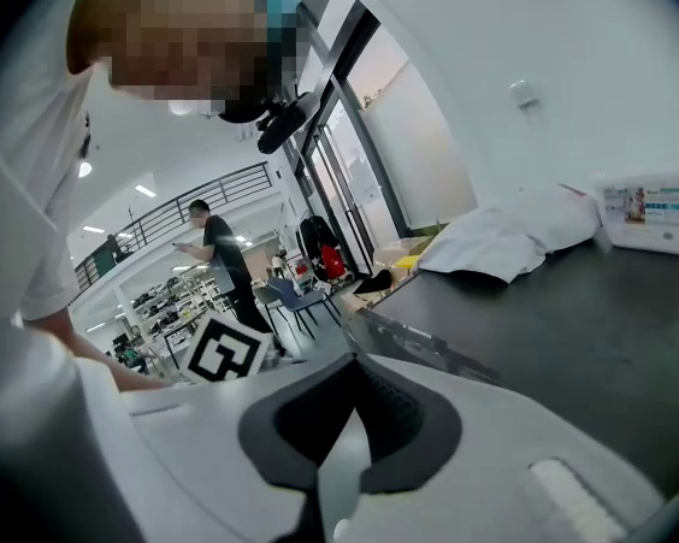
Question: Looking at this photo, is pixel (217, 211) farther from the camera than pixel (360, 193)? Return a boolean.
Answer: true

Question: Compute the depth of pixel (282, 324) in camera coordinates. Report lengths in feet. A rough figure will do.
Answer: 9 ft

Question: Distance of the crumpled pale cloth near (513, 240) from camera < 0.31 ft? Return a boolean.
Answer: false

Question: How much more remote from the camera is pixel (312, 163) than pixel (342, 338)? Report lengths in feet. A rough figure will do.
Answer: 3 ft

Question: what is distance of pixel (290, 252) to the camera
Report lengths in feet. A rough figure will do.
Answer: 13 ft

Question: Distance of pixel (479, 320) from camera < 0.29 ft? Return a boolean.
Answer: false

